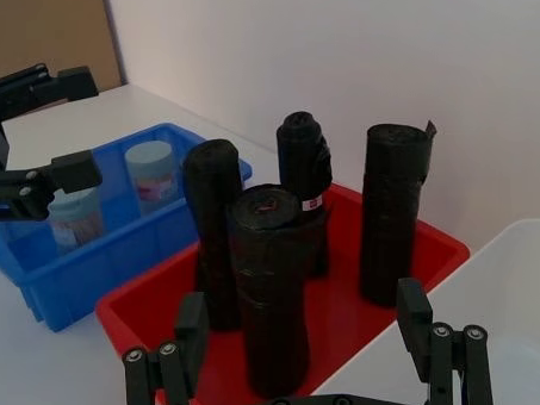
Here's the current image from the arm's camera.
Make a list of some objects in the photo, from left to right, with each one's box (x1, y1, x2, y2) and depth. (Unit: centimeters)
small jar: [48, 187, 106, 255], 44.0 cm
small jar: [125, 141, 179, 216], 49.5 cm
black plastic bag roll: [182, 139, 242, 330], 32.8 cm
black plastic bag roll: [231, 185, 312, 398], 27.0 cm
black plastic bag roll: [277, 112, 331, 276], 37.8 cm
black plastic bag roll: [360, 122, 436, 306], 34.5 cm

